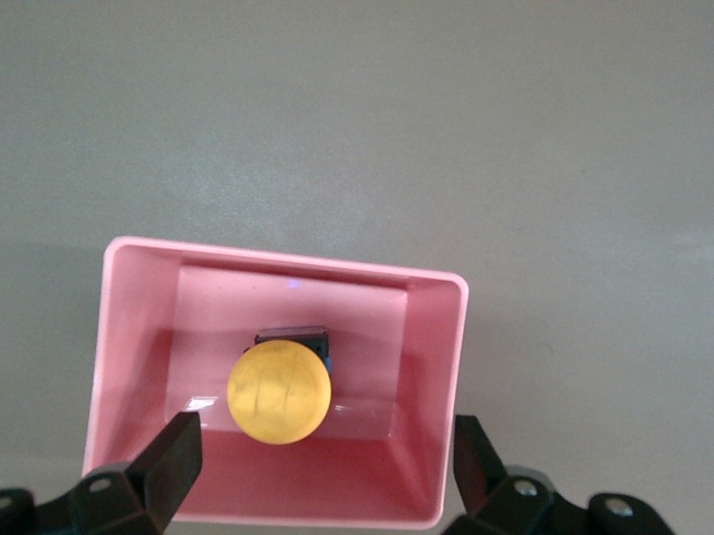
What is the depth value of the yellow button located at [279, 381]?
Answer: around 16 cm
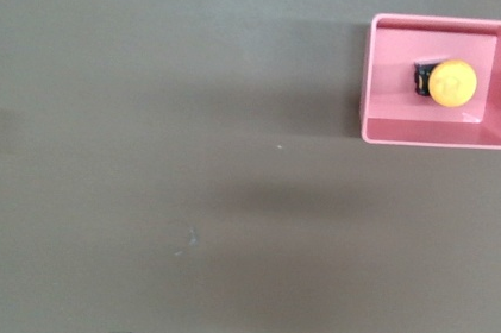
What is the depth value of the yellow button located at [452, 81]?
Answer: around 38 cm
